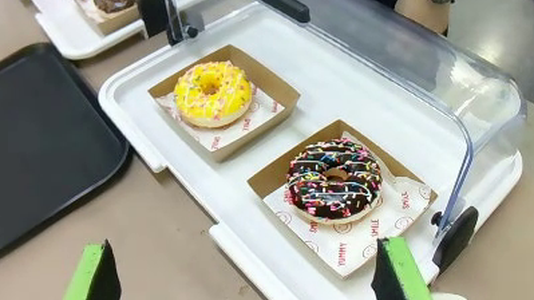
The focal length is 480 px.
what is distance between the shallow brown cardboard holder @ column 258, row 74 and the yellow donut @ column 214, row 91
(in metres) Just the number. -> 0.062
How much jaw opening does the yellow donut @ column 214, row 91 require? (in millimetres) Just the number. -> 90
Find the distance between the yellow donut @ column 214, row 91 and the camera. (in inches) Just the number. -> 22.7
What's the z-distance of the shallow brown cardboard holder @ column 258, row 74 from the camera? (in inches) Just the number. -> 23.7
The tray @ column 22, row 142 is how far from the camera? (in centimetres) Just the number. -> 57.5
